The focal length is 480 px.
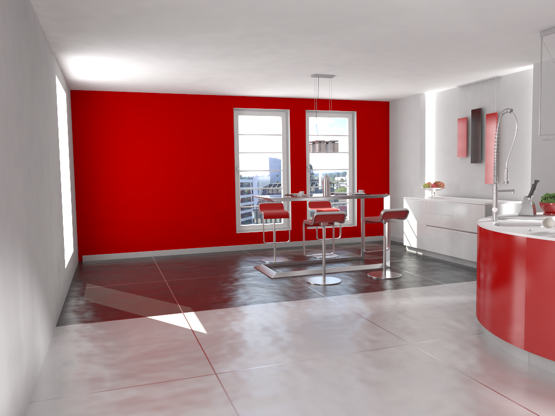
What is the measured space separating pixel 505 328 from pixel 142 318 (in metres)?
3.02

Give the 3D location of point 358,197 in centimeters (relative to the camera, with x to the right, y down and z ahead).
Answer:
(107, -14, 641)

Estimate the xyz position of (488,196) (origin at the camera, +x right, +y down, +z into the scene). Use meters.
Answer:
(3.07, -0.17, 7.07)

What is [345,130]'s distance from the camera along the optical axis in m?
8.93

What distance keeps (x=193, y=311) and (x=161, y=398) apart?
5.88 feet

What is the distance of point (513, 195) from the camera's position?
6625 millimetres

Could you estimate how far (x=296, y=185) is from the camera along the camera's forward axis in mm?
8540

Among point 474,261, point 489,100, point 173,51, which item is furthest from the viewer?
point 489,100

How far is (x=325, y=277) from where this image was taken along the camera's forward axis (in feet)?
19.1

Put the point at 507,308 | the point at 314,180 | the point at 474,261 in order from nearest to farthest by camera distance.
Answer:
the point at 507,308, the point at 474,261, the point at 314,180

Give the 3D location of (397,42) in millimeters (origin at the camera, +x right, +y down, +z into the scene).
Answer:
(1215, -1667, 4900)

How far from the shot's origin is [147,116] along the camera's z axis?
25.1 feet

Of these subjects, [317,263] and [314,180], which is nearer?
[317,263]

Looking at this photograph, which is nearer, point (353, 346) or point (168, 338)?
point (353, 346)

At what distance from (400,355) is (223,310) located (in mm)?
1837

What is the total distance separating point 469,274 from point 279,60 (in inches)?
138

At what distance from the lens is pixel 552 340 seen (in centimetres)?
307

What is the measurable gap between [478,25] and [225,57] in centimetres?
259

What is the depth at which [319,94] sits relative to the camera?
8065 millimetres

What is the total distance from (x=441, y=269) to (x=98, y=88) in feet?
18.2

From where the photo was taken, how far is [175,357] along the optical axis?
137 inches

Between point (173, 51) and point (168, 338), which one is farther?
point (173, 51)

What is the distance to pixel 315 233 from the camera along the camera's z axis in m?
8.72
